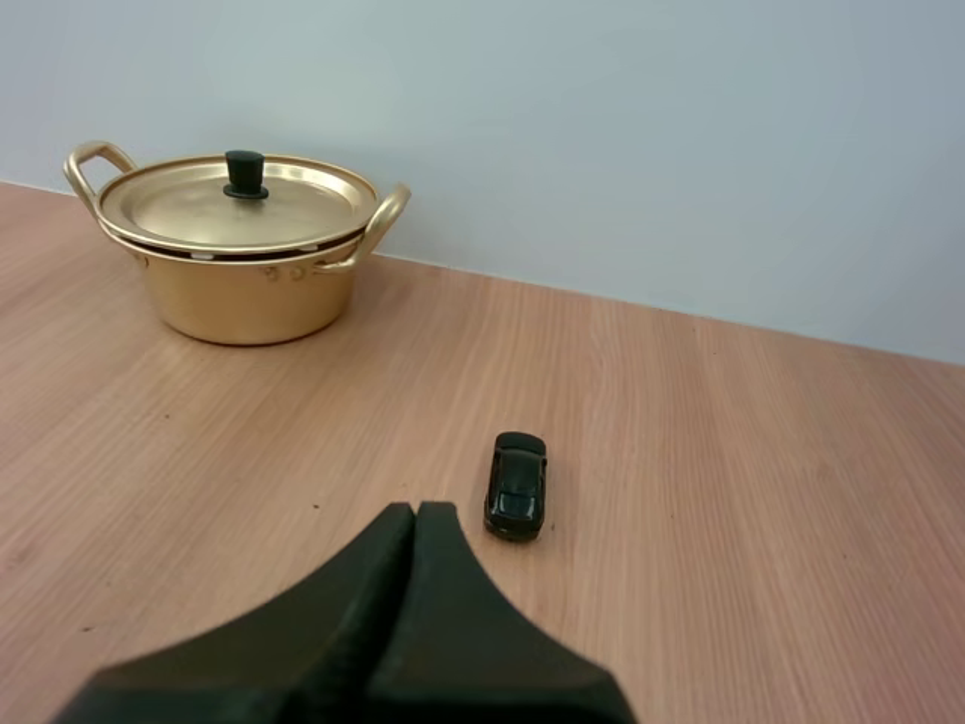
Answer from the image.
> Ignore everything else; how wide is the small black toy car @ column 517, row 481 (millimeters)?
26 millimeters or so.
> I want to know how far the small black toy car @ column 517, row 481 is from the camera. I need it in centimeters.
Maybe 27.6 centimeters.
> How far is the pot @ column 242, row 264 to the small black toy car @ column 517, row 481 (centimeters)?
Straight line: 18.9 centimeters.
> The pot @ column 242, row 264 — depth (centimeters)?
Estimated at 31.7 centimeters.
